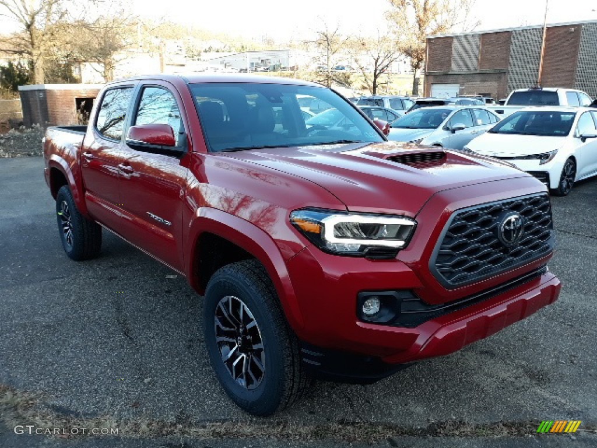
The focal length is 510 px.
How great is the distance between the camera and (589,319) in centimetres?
398

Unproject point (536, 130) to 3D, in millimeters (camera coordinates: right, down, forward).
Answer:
(4402, -1719, 9359)

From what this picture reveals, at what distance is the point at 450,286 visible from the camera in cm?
233

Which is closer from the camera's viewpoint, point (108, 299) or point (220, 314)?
point (220, 314)

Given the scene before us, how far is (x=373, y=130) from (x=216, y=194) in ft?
5.71

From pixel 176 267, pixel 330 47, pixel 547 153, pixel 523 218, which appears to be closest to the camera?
pixel 523 218

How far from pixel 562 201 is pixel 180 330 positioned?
7137 mm

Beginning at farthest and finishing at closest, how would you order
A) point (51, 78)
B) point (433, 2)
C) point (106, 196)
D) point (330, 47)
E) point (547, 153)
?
point (433, 2), point (330, 47), point (51, 78), point (547, 153), point (106, 196)

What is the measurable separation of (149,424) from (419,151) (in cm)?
221

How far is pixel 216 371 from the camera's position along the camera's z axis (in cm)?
304

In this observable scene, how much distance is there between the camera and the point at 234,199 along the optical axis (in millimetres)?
2703

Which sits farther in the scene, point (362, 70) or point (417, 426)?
point (362, 70)

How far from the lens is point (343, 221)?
2270 millimetres

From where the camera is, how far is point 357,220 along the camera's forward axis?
7.46 feet

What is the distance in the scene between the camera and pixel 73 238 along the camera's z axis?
5.30m

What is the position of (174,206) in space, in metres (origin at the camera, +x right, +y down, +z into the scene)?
(-0.81, -0.11, 3.28)

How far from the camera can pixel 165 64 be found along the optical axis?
42.4 meters

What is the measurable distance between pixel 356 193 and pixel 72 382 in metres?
2.15

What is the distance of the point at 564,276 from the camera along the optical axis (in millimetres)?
4945

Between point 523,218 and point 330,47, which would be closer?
point 523,218

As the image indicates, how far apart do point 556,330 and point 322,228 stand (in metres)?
2.52

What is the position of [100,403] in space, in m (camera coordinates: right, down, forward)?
(-1.14, 1.04, 2.92)

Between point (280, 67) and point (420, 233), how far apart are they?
209 feet
